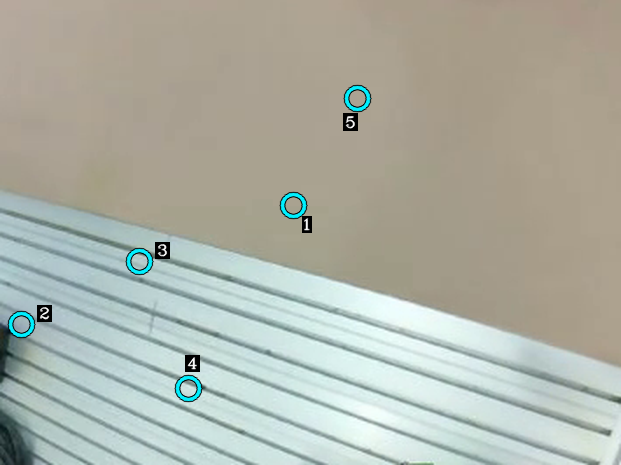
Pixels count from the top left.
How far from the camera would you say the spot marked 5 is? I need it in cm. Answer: roughly 44.4 cm
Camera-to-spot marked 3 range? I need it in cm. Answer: roughly 67.2 cm
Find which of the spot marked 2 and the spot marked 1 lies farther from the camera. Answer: the spot marked 2
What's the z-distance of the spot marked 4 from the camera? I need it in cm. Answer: roughly 65.1 cm
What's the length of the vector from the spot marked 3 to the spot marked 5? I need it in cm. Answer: roughly 34.0 cm
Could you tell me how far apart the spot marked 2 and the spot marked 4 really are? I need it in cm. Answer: roughly 25.4 cm
